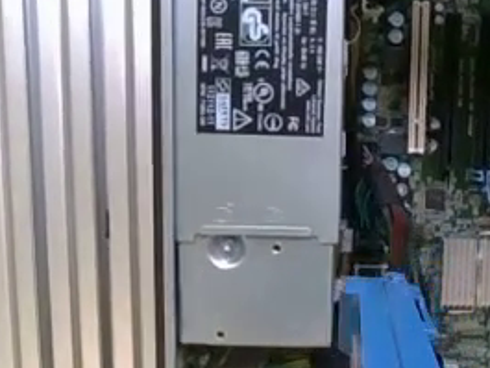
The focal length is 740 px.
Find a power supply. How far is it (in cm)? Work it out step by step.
Location: (250, 208)
Edge pixels: (174, 77), (342, 78)
Apparent size = sqrt((342 - 174)**2 + (78 - 77)**2) = 168 px
Real size ~ 6.7 cm
Distance = focal length * real size / apparent size = 740 * 6.7 / 168 = 29.5 cm
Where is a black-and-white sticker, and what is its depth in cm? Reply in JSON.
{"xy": [263, 49], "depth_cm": 29.1}
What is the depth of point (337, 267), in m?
0.32
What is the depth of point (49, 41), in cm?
46.5
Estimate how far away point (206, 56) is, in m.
0.29
